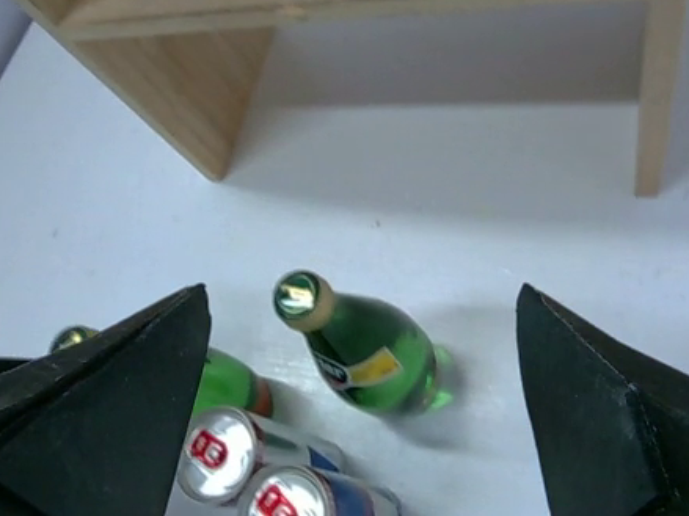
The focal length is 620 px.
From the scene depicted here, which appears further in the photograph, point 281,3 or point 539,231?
point 539,231

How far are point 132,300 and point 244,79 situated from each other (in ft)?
0.780

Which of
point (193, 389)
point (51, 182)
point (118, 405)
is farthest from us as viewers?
point (51, 182)

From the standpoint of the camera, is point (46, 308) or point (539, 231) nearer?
point (539, 231)

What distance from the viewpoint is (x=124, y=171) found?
65.7cm

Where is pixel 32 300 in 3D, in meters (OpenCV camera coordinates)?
(-0.310, 0.042, 0.634)

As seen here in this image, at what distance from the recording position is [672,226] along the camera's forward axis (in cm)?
42.4

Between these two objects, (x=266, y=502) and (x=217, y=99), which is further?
(x=217, y=99)

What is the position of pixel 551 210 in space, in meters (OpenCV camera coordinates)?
(0.158, -0.036, 0.463)

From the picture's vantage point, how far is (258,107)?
621mm

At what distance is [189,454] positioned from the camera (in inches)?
13.83

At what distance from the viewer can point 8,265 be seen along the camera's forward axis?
0.668 meters

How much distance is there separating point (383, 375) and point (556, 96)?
0.290 meters

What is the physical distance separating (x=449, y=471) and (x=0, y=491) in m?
0.383

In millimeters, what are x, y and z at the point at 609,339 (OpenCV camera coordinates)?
(47, 14, 107)

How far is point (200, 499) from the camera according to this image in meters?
0.340

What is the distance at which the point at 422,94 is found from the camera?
0.551 metres

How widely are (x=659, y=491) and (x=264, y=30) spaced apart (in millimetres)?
635

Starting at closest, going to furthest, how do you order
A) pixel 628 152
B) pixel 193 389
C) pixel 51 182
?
pixel 193 389 < pixel 628 152 < pixel 51 182

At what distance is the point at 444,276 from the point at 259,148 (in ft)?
0.768

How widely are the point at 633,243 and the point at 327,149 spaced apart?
0.904 feet

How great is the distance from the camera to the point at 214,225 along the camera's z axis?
0.582m

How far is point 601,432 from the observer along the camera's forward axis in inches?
3.47
